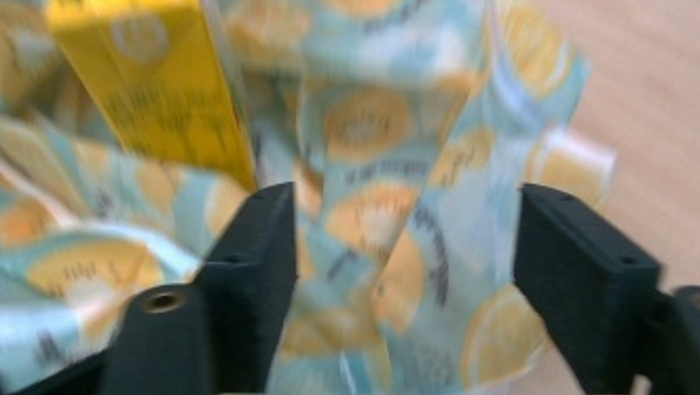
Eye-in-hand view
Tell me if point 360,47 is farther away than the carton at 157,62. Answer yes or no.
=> Yes
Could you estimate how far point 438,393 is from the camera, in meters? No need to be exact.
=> 0.16 meters
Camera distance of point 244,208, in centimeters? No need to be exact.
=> 9 centimeters
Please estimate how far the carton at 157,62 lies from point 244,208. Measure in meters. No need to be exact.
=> 0.07 meters
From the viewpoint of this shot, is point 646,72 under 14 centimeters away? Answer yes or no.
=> No
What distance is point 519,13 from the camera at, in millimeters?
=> 164 millimeters
